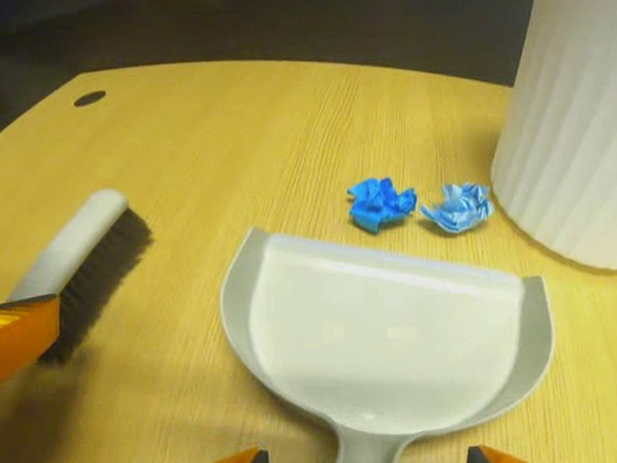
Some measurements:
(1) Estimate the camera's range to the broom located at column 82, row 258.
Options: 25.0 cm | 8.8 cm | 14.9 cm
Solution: 25.0 cm
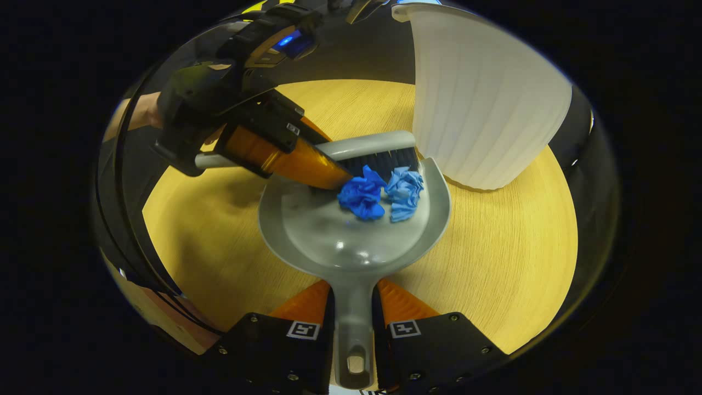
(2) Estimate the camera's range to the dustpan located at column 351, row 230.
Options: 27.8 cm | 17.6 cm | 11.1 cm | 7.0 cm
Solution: 17.6 cm
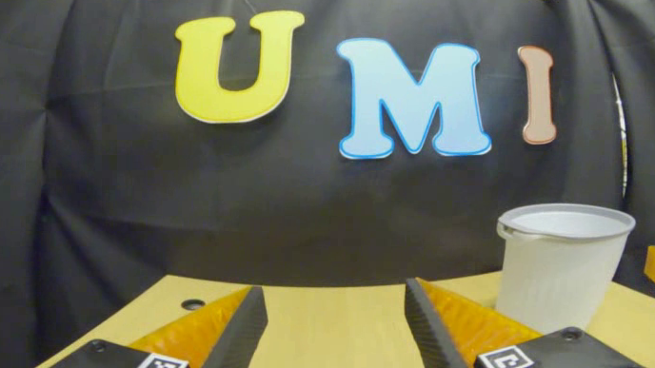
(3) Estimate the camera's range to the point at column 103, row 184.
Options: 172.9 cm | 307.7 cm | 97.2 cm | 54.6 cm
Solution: 54.6 cm
